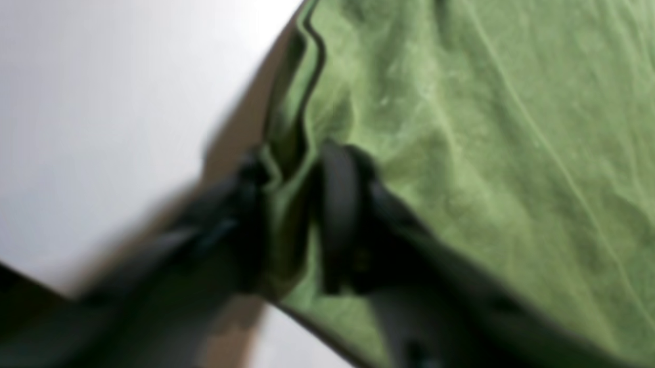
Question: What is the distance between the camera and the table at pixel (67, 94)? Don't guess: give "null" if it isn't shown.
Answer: Maybe 96 millimetres.

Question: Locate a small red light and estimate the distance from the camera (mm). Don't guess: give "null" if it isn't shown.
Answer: null

